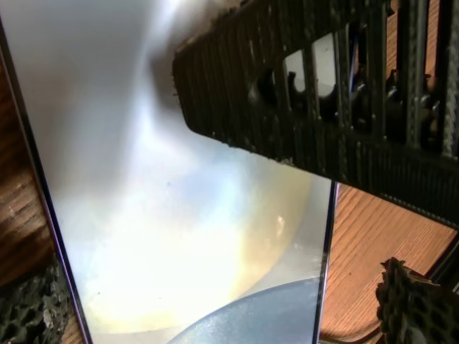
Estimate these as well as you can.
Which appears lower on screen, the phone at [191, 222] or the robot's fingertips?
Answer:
The robot's fingertips are lower in the picture.
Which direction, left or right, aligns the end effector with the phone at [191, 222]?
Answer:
That's left.
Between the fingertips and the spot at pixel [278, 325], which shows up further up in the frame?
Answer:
The fingertips are further up in the frame.
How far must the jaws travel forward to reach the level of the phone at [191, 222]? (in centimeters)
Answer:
Still 2.5 cm.
